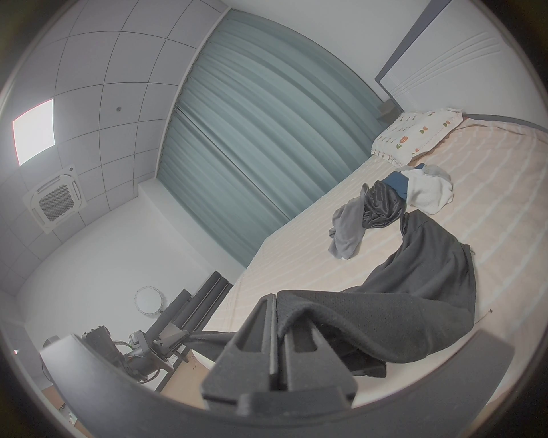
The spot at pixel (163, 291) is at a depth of 2.1 meters.
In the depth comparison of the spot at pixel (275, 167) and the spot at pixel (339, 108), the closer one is the spot at pixel (339, 108).
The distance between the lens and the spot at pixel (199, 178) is 2.2 meters.
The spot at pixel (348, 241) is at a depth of 0.5 meters.
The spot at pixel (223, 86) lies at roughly 1.4 meters from the camera.
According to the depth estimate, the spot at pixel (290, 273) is 0.7 meters from the camera.
